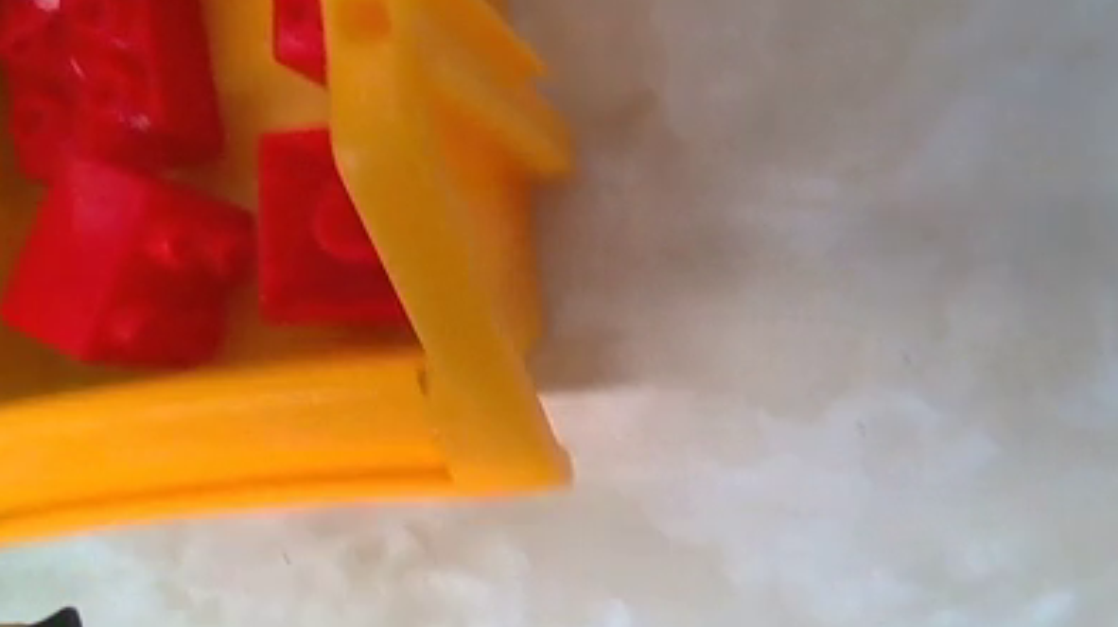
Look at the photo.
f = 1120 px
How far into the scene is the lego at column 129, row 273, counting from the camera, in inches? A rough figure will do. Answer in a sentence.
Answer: From where the picture was taken, the lego at column 129, row 273 is about 7 inches away.
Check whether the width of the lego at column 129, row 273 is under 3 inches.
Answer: yes
